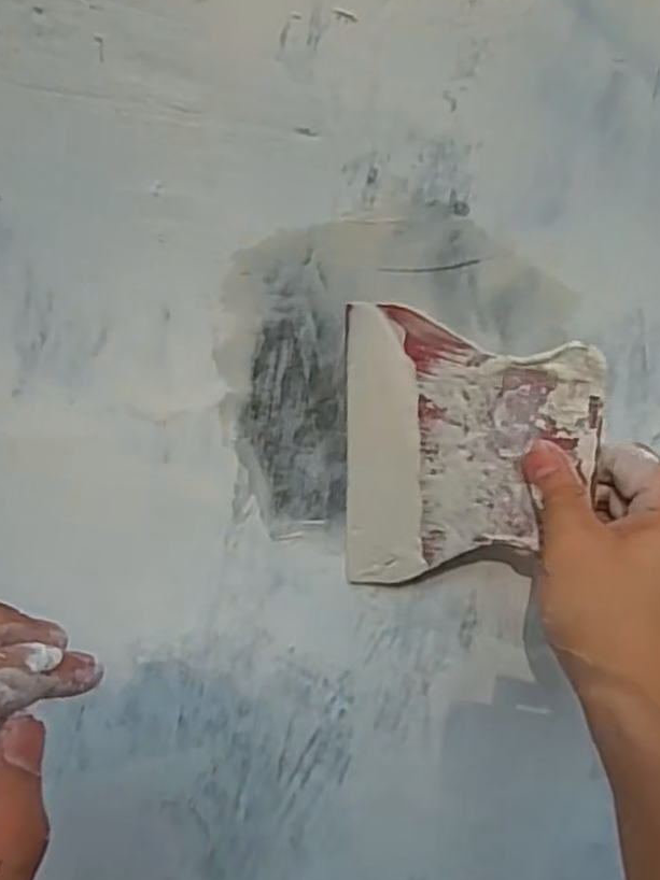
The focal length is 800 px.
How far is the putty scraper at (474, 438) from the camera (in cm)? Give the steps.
Endpoints: (400, 304), (400, 586)
Real span ≈ 11.8 cm
Apparent span = 586 - 304 = 282 px
Distance = focal length · real span / apparent span = 800 · 11.8 / 282 = 33.5 cm
